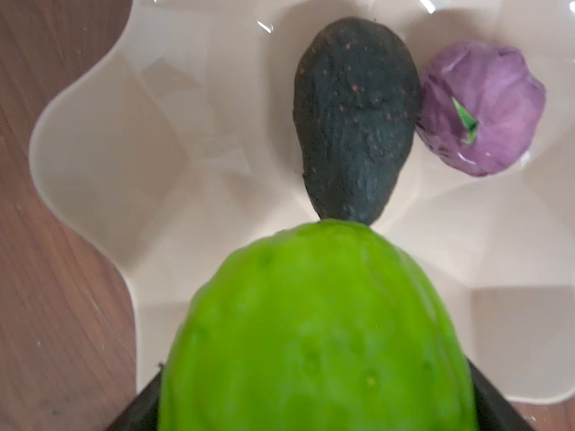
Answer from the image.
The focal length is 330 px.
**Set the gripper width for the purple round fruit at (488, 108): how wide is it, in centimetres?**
4.9 centimetres

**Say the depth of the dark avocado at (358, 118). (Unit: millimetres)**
134 millimetres

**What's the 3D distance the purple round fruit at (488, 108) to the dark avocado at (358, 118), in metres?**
0.054 metres

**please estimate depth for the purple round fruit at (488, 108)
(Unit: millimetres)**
137 millimetres

